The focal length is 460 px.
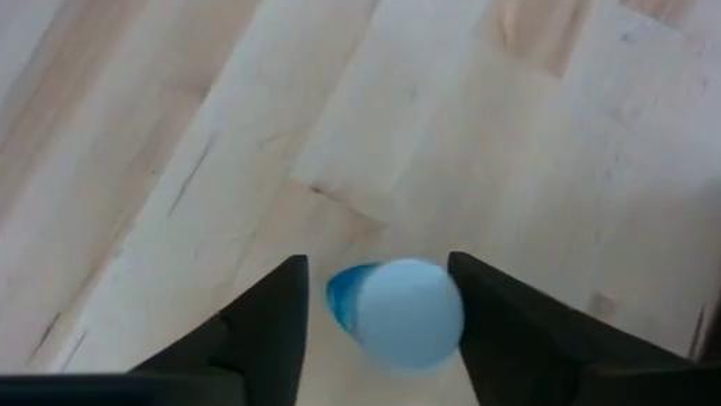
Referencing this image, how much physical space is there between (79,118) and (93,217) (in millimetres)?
41

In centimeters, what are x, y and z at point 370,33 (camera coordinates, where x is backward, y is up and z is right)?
(-19.7, 7.3, 0.4)

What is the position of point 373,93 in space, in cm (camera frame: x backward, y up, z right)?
(-19.2, 4.6, 0.5)

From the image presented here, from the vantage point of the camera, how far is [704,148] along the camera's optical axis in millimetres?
200

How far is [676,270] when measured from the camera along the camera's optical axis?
0.621 ft

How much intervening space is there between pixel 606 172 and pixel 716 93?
0.213ft

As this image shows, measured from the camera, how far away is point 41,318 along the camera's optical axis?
0.544 ft

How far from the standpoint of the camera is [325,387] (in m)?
0.170

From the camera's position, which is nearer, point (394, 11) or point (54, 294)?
point (54, 294)

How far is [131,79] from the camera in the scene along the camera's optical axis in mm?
185

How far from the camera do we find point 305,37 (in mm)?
194

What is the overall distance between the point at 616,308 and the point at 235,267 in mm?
151

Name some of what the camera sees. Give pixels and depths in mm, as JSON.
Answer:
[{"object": "cap", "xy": [409, 315], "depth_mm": 90}]

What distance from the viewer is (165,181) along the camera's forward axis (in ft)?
0.585

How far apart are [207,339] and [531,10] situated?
201mm

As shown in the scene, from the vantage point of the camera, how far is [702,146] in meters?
0.200

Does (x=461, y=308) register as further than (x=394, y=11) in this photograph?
No

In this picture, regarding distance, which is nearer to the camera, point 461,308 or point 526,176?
point 461,308
